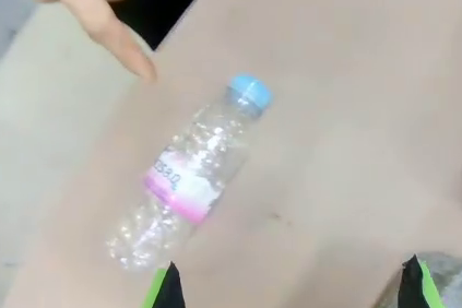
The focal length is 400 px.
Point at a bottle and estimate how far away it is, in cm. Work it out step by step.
Location: (189, 180)
Edge pixels: (125, 266), (258, 81)
Span in the image = √((258 - 125)² + (266 - 81)²) = 228 px
Actual span ≈ 17.0 cm
Distance from the camera = focal length · actual span / span in the image = 400 · 17.0 / 228 = 29.8 cm
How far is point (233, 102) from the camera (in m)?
0.287
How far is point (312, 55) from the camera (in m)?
0.332
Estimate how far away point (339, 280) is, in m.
0.306
